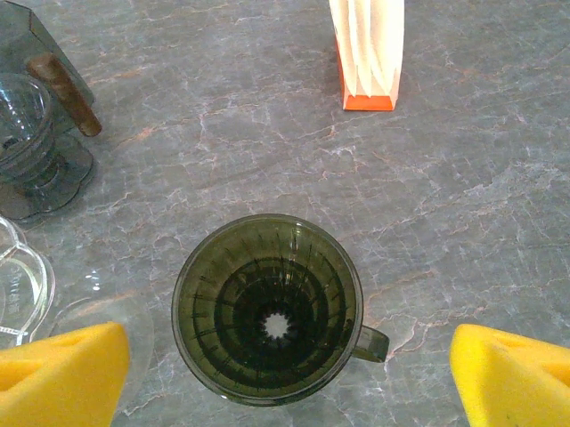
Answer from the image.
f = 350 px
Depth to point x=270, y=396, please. 173 millimetres
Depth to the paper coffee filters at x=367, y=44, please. 317 millimetres
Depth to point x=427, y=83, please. 384 millimetres
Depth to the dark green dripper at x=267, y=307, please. 267 millimetres
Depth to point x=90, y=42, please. 438 millimetres
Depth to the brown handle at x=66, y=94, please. 302 millimetres
